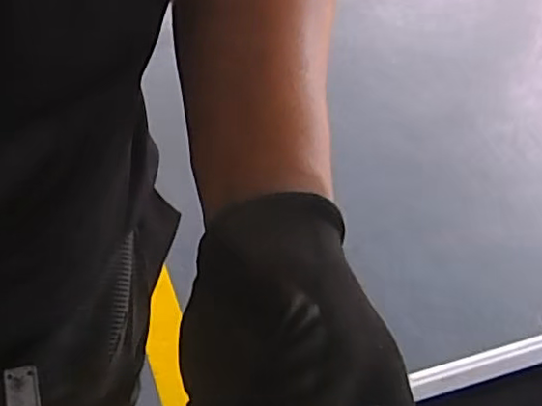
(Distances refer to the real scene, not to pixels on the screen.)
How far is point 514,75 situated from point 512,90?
6.6 cm

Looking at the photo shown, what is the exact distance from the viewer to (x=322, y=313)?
0.220 meters

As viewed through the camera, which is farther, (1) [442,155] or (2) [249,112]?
(1) [442,155]

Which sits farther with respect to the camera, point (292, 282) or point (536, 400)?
point (536, 400)

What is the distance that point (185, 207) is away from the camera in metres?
0.575

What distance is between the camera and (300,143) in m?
0.289

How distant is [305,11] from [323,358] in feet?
0.638

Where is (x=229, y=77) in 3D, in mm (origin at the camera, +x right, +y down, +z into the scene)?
(-21, -61, 309)

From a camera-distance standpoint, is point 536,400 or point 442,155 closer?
point 536,400

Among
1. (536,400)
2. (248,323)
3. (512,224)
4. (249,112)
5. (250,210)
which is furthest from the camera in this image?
(512,224)

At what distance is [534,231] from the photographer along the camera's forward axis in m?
1.703

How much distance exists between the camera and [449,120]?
6.391 ft

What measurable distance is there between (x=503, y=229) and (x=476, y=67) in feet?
1.927

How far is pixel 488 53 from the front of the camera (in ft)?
6.862

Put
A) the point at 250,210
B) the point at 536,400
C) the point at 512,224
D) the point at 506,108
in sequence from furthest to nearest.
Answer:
the point at 506,108, the point at 512,224, the point at 536,400, the point at 250,210

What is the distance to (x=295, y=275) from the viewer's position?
0.233 meters

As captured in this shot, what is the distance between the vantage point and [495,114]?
76.15 inches

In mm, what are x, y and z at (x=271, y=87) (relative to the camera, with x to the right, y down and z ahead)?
(-1, -55, 304)

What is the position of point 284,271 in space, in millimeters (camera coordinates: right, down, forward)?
(4, 26, 234)

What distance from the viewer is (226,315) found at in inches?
9.51

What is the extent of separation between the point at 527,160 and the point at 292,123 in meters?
1.672

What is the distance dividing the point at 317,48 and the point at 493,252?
1.470 m

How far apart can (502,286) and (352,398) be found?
1499 mm
